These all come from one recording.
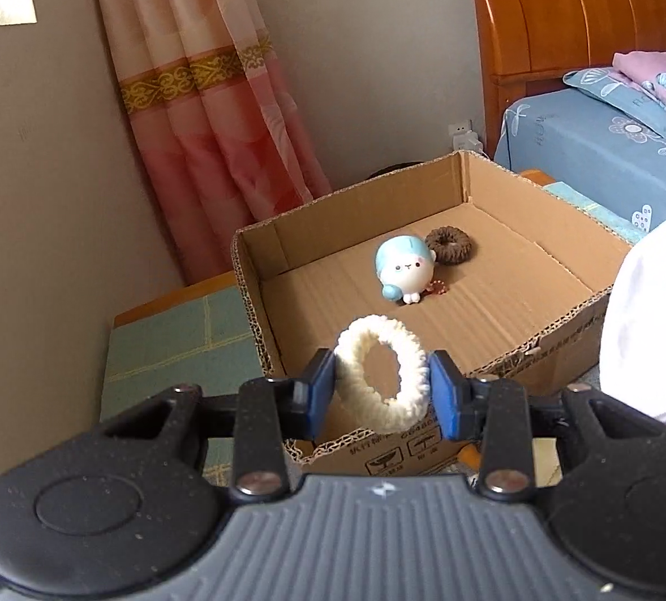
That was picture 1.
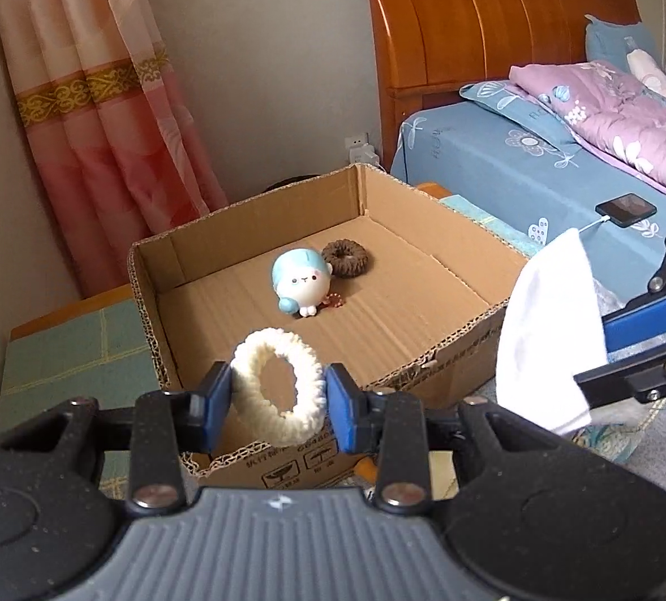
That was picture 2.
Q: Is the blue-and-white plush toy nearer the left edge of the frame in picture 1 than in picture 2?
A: no
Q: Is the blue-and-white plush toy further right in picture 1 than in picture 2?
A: yes
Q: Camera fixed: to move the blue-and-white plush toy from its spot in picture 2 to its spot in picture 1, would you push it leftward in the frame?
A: no
